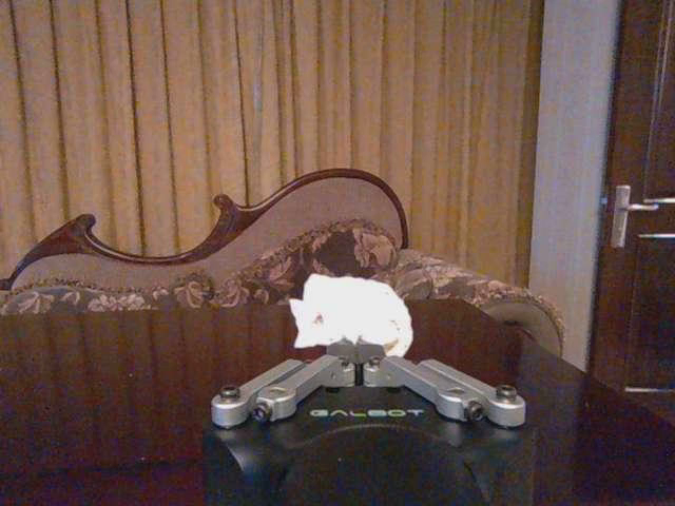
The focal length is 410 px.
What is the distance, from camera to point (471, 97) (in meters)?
2.369

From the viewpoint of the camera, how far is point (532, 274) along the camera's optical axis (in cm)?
212.7

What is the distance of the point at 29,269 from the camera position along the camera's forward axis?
1.639 metres

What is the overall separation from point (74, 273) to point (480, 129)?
2204 mm

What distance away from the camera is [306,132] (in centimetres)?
226.2

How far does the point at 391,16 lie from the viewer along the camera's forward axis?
225.2 cm

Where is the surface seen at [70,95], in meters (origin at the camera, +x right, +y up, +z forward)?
(-1.324, 0.809, 2.060)

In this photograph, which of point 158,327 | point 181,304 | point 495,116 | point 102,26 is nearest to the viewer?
point 158,327

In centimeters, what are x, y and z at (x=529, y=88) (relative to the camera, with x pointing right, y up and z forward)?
(115.3, 98.2, 239.4)

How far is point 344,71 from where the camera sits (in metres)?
2.252

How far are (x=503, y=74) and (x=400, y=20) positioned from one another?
677mm

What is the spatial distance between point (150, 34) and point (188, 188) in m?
0.787

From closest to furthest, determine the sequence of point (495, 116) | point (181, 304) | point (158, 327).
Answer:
point (158, 327) < point (181, 304) < point (495, 116)

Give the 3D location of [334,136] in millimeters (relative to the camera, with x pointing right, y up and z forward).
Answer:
(11, 666, 2302)

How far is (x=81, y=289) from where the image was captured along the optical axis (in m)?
1.486

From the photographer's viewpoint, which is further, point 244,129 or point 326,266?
point 244,129

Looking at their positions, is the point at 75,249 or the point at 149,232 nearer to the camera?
the point at 75,249

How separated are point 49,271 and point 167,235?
2.225 ft

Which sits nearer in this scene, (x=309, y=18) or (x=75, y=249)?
(x=75, y=249)

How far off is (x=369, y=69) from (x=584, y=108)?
1.102m

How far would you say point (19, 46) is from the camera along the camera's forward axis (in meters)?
2.003

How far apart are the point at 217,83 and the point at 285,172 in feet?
1.869

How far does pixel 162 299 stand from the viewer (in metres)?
1.516
